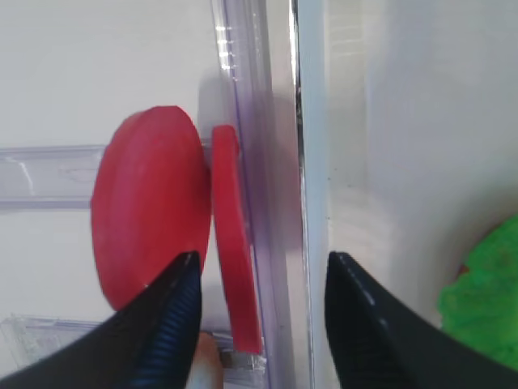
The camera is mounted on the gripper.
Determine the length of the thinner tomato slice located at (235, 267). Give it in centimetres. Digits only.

7.7

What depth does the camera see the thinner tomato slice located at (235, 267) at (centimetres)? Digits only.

11.7

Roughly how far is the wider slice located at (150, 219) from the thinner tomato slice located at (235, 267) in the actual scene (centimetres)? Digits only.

3.3

